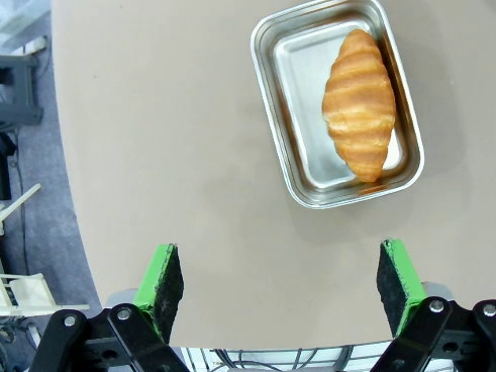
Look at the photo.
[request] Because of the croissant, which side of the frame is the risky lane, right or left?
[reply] right
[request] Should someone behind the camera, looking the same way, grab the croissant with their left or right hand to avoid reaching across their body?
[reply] right
